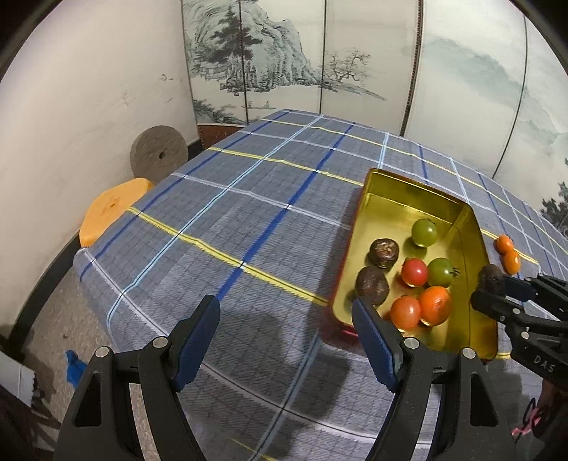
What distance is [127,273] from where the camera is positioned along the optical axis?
21.6 cm

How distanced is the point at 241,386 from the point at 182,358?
114 millimetres

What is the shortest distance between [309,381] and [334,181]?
288 millimetres

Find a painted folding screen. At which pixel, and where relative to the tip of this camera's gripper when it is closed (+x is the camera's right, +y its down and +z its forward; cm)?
(319,64), offset (18.2, -93.9, 71.0)

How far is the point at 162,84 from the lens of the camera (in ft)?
3.474

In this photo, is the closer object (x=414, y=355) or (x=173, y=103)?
(x=414, y=355)

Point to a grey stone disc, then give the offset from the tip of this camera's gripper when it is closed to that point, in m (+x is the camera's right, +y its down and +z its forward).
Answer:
[159,152], offset (-0.866, -0.639, 1.110)

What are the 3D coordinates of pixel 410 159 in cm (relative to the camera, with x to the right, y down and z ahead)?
(29.1, -18.5, 41.8)

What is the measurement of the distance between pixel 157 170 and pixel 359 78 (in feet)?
4.456

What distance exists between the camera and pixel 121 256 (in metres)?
0.233

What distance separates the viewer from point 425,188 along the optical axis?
26.1 centimetres

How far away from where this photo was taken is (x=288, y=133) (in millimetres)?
479

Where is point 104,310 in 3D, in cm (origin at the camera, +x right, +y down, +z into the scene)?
(-21.0, 8.2, 17.9)

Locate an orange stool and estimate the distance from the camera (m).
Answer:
[112, 209], 0.549 m

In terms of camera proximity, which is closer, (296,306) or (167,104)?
(296,306)

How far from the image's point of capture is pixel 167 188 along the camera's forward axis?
1.080 feet

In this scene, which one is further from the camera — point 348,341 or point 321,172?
point 321,172

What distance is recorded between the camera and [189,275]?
21.9 centimetres

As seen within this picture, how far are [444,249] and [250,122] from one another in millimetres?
1382

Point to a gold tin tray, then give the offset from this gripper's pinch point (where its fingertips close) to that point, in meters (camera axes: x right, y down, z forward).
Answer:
(397, 179), offset (0.161, -0.121, 0.142)

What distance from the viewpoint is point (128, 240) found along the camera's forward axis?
0.251m
